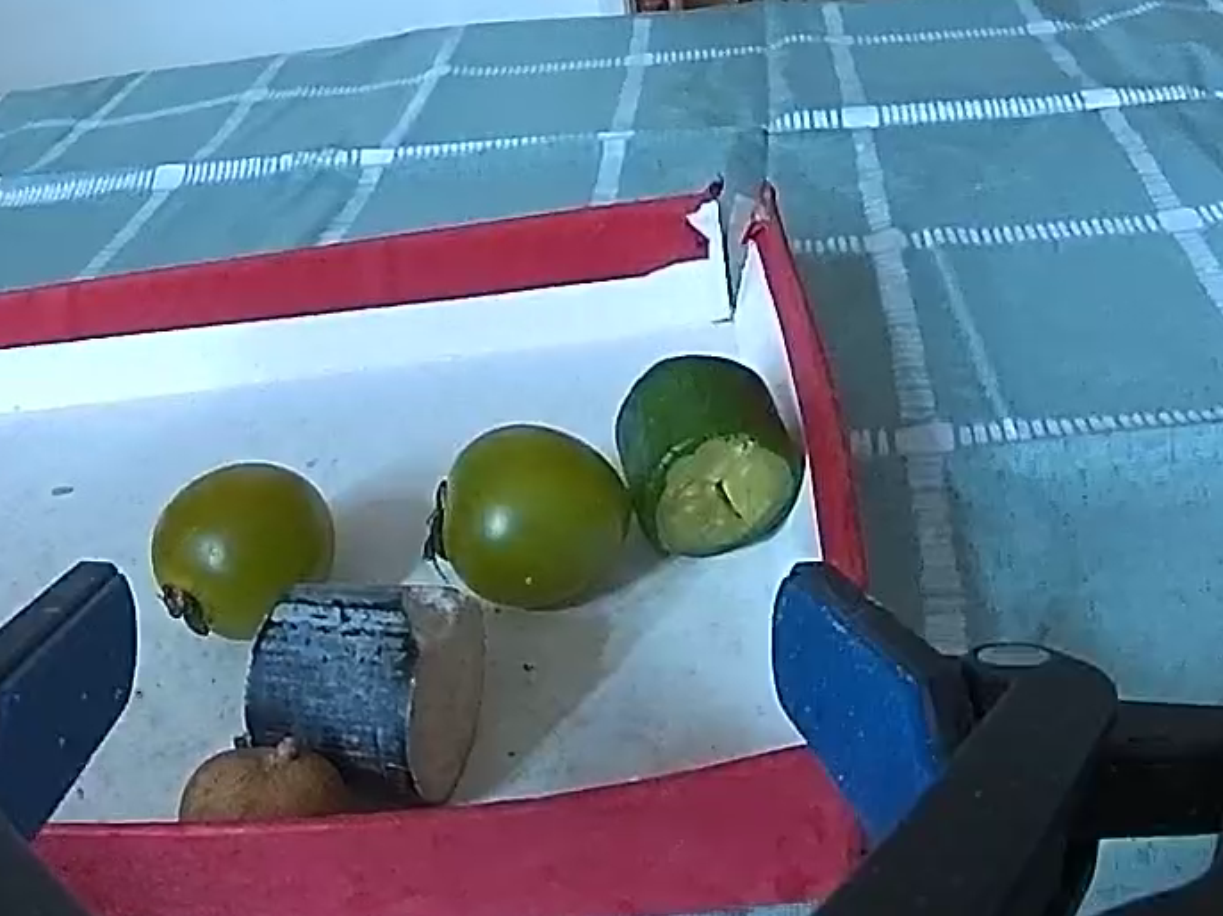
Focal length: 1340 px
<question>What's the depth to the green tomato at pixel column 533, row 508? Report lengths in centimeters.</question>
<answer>23.9 cm</answer>
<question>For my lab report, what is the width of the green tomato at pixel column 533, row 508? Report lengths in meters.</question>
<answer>0.035 m</answer>
